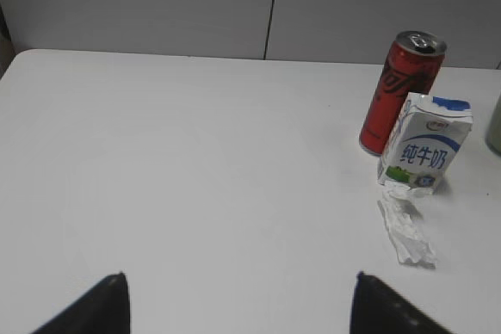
Estimate the straight-line distance from the gripper tips to the paper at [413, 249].

358 millimeters

